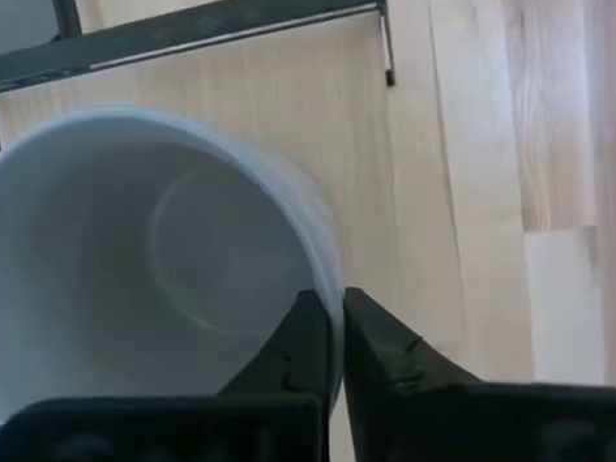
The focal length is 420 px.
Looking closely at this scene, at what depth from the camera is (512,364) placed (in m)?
0.32

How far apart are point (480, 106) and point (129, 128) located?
255mm

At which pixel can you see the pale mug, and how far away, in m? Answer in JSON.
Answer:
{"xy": [124, 257], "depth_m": 0.162}

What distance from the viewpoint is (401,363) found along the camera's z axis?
0.07 metres

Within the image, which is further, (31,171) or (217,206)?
(217,206)

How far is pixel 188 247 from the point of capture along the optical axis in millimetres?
170

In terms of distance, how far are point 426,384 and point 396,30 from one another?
0.29m

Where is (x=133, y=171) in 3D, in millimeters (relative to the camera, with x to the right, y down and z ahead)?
(-60, -20, 142)

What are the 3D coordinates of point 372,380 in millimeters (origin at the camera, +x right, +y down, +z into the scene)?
(11, 25, 71)

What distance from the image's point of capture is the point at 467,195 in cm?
30.7

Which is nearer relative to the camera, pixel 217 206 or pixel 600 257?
pixel 217 206

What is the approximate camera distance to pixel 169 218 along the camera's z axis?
0.17 meters

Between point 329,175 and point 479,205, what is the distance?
17.4 cm

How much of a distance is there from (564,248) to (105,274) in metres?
0.29

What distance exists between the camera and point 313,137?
0.17 metres

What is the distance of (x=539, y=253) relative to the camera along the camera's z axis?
0.30m

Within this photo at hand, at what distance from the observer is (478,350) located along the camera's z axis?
1.064 ft

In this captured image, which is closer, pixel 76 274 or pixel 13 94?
pixel 76 274
